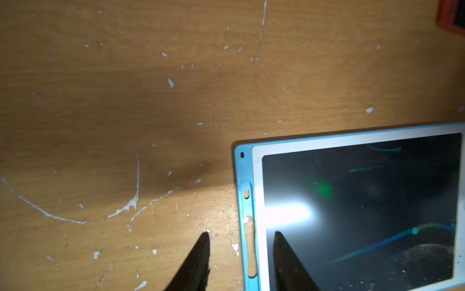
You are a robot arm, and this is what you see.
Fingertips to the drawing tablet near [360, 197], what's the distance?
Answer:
0.146 m.
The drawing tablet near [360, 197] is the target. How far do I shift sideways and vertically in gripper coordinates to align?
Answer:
Right: 0.127 m, down: 0.031 m.
